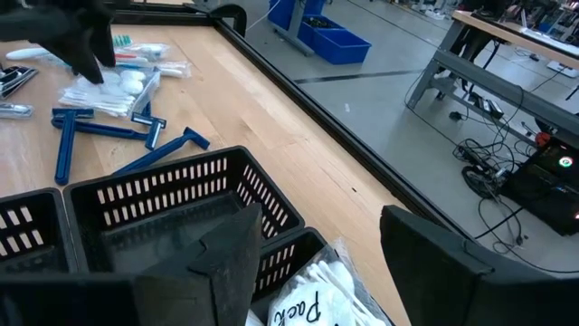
The forward offset of the white crinkly packet seen at 308,303 from the gripper's fingertips along the tool axis is 6 cm.
